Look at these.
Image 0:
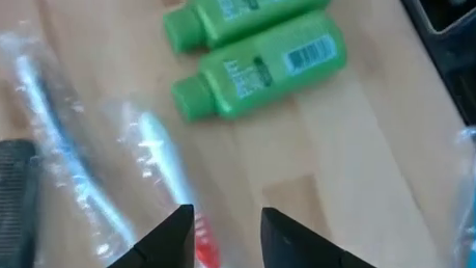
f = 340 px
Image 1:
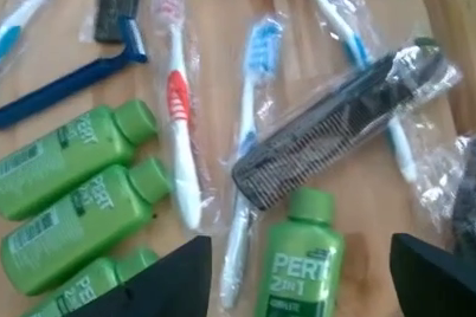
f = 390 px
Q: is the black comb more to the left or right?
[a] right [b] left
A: [a] right
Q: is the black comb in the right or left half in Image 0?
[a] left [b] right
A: [a] left
